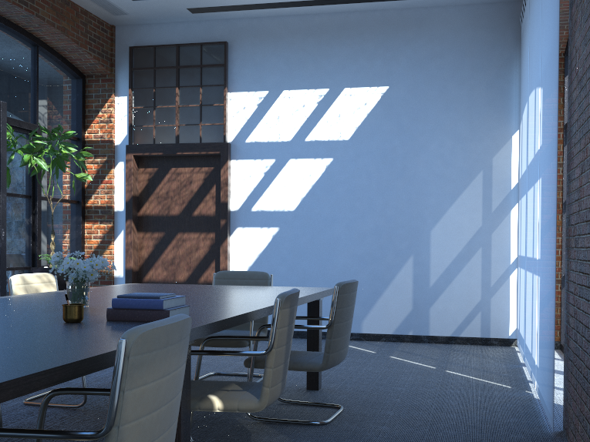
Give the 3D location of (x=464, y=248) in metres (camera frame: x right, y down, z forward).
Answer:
(2.00, 0.32, 7.94)

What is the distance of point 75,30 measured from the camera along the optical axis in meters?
8.40

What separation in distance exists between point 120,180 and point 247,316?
613 cm

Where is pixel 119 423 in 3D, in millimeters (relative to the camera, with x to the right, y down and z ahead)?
(-475, 550, 1852)

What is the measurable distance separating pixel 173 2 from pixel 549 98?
5156 mm

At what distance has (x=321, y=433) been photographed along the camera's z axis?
413cm

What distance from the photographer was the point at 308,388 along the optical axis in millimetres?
5391

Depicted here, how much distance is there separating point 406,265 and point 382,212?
69 cm

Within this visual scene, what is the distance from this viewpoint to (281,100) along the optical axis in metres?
8.60

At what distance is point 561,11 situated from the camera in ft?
22.5

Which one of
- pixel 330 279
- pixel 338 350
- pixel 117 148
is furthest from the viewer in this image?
pixel 117 148

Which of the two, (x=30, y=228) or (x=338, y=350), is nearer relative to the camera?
(x=338, y=350)

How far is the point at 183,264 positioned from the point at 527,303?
453 centimetres

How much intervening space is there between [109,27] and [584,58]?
6993mm

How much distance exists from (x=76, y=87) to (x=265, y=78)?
2.53 meters

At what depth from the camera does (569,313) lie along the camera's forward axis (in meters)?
3.96

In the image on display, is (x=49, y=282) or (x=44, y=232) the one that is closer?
(x=49, y=282)

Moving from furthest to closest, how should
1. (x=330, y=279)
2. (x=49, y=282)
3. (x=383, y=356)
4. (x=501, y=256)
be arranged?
(x=330, y=279) > (x=501, y=256) > (x=383, y=356) > (x=49, y=282)

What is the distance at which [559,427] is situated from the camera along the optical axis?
4.22 m

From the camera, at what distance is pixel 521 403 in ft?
16.1

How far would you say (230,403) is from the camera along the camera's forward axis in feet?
10.8

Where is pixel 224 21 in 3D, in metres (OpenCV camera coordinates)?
(-0.89, -2.51, 8.83)

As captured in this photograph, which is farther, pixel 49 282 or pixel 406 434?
pixel 49 282
